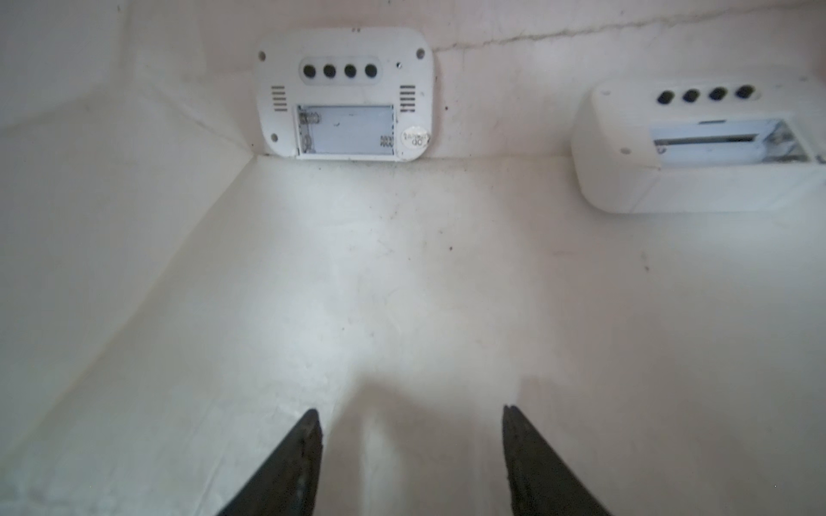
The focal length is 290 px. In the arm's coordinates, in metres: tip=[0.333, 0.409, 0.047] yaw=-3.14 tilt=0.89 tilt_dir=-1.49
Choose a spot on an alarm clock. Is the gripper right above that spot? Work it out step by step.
Alarm clock: at (346, 93)
Where the gripper would land: (414, 421)
Gap right in the image ≈ -0.037 m
Gap up in the image ≈ 0.149 m
Image right, in the arm's axes = (cos(yaw), sin(yaw)) = (cos(-3.14), sin(-3.14)) = (-1.000, -0.002)
Image up, in the arm's axes = (-sin(yaw), cos(yaw)) = (0.002, -1.000)
Move = gap right * image right + gap up * image up = -0.037 * (-1.000, -0.002) + 0.149 * (0.002, -1.000) = (0.037, -0.149) m
New position = tip + move = (0.333, 0.409) + (0.037, -0.149) = (0.370, 0.260) m
Length of the move = sqrt(0.037^2 + (-0.149)^2) = 0.154 m
Lined up (within 0.02 m)? 0.154 >= 0.02, so no
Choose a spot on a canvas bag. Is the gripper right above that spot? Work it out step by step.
Canvas bag: at (402, 290)
Where the gripper would land: (414, 421)
Gap right in the image ≈ -0.007 m
Gap up in the image ≈ 0.051 m
Image right, in the arm's axes = (cos(yaw), sin(yaw)) = (cos(-3.14), sin(-3.14)) = (-1.000, -0.002)
Image up, in the arm's axes = (-sin(yaw), cos(yaw)) = (0.002, -1.000)
Move = gap right * image right + gap up * image up = -0.007 * (-1.000, -0.002) + 0.051 * (0.002, -1.000) = (0.007, -0.051) m
New position = tip + move = (0.333, 0.409) + (0.007, -0.051) = (0.340, 0.358) m
Length of the move = sqrt(0.007^2 + (-0.051)^2) = 0.051 m
Lined up (within 0.02 m)? 0.051 >= 0.02, so no
